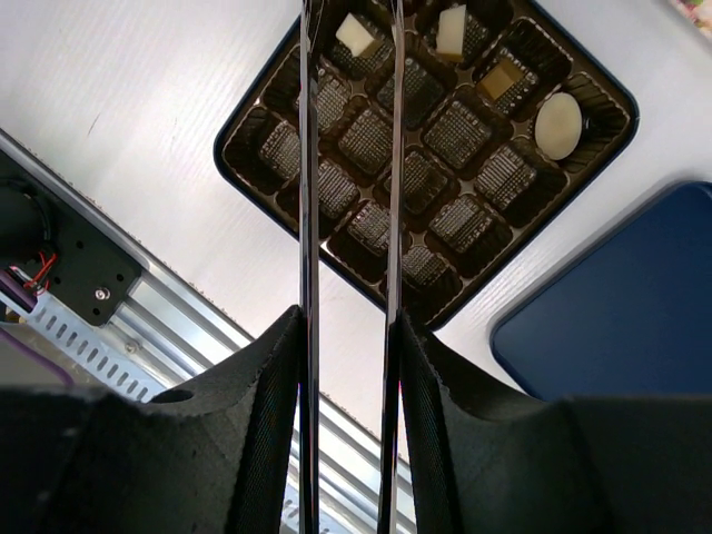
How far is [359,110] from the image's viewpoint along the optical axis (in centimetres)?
28.5

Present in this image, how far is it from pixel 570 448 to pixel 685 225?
1.083ft

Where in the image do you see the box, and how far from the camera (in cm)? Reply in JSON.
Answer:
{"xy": [239, 127], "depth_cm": 26.2}

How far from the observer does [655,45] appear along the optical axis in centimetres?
26.5

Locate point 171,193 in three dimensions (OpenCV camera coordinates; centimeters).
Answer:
(-14.1, -5.6, 32.9)

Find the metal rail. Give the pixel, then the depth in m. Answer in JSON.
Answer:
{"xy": [112, 323], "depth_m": 0.367}

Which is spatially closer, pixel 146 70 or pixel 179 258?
pixel 146 70

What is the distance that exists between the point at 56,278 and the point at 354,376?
25.7 cm

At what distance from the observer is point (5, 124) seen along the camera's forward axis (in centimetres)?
33.0

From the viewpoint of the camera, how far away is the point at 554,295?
314 millimetres

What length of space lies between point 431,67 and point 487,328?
18.9cm

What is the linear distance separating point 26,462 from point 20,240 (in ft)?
1.183

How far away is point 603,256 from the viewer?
0.994ft

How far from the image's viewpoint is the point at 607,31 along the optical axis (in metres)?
0.266

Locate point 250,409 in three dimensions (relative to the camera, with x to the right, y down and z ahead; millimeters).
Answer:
(-17, 22, 68)

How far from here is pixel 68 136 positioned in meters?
0.327

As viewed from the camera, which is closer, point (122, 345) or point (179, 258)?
point (179, 258)

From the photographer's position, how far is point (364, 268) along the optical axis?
284 mm

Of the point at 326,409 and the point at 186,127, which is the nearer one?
the point at 186,127
